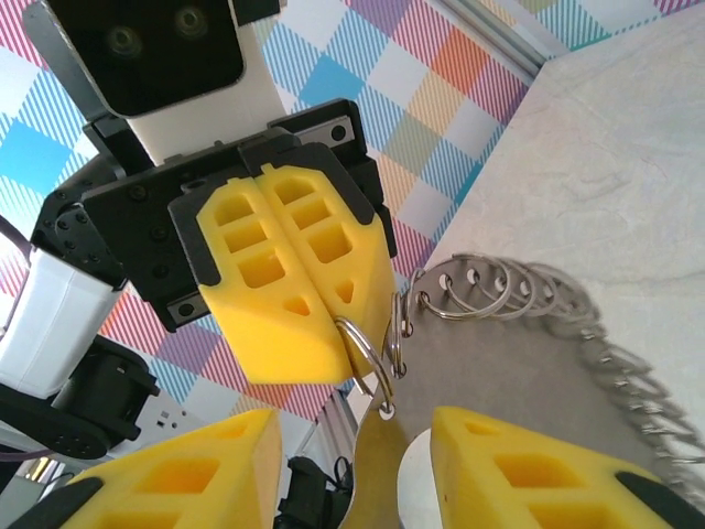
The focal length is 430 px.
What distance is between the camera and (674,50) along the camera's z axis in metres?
0.500

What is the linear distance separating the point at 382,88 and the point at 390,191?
0.182 metres

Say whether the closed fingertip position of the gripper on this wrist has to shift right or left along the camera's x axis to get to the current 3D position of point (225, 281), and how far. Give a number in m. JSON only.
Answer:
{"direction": "left", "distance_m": 0.032}

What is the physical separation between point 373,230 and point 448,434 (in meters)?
0.056

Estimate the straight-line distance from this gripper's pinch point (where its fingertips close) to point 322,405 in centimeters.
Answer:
81.8

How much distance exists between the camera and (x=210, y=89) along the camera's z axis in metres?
0.132

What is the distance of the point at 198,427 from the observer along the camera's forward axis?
18.08 inches

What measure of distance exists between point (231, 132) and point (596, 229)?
446 mm

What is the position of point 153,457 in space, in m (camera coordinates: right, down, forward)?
(-0.031, 0.031, 0.070)

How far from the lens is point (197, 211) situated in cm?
12.3

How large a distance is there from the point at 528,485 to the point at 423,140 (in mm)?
790

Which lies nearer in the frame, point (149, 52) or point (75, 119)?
point (149, 52)

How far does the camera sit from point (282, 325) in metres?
0.100

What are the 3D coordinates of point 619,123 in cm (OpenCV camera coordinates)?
(33.0, -17.2, 52.0)

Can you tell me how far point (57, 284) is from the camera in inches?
10.97

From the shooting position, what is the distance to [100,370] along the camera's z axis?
1.313 feet

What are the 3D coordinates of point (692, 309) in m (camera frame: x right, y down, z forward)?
(0.277, 0.035, 0.344)

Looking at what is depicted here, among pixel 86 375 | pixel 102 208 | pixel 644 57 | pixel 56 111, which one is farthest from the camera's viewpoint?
pixel 56 111

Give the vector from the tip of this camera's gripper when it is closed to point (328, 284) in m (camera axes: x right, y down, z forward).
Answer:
(-0.006, -0.030, 0.014)

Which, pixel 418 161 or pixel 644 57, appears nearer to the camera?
pixel 644 57

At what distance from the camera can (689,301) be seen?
0.349 meters

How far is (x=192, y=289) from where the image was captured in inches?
6.56

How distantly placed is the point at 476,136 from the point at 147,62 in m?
0.796

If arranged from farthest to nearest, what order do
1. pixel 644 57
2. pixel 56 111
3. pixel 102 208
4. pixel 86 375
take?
pixel 56 111 > pixel 644 57 > pixel 86 375 > pixel 102 208

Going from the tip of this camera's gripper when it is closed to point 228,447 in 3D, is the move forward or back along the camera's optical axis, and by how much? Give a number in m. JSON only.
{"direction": "back", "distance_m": 0.020}

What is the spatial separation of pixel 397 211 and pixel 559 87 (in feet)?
1.087

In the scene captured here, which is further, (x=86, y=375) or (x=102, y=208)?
(x=86, y=375)
